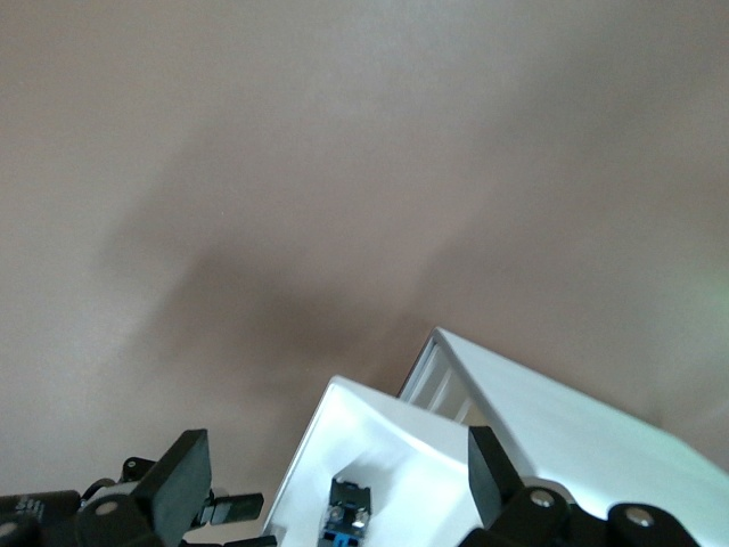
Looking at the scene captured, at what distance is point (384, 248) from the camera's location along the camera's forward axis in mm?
501

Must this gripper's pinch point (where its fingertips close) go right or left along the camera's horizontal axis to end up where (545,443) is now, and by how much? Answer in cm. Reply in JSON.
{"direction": "right", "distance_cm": 13.4}

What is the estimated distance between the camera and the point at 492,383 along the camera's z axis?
15.48 inches

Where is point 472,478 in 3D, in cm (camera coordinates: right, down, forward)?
(3.5, 6.7, 14.4)

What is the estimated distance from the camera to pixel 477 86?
1.536 ft

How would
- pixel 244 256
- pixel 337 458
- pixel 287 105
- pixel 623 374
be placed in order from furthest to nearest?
pixel 623 374 → pixel 244 256 → pixel 287 105 → pixel 337 458

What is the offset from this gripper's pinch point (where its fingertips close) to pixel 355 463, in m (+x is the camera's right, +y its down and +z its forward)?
(0.003, 0.070, 0.140)

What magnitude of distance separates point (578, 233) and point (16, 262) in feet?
2.071

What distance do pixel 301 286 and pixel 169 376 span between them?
19.1cm

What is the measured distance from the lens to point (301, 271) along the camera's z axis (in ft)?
1.644

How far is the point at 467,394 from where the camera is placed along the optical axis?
0.378m

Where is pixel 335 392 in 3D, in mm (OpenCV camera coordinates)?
(-21, 76, 286)

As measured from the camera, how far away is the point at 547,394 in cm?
45.2

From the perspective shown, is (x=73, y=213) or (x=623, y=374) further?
(x=623, y=374)

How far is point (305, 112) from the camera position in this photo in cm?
46.4

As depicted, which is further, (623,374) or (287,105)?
(623,374)

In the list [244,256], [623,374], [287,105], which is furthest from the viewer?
[623,374]

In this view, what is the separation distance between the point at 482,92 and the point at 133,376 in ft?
1.672

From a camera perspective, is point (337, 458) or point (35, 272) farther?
point (35, 272)

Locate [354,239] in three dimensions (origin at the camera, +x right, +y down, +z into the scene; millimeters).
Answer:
(-14, -40, 497)

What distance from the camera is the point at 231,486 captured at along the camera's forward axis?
0.553 meters

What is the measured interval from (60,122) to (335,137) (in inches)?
11.17

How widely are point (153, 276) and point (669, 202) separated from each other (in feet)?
1.959

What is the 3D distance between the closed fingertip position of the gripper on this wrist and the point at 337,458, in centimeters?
15.2

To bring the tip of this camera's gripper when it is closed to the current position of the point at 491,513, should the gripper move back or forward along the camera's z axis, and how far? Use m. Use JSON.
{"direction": "back", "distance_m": 0.045}

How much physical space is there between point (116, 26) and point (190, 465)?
1.549 ft

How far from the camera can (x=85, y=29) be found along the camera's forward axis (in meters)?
0.434
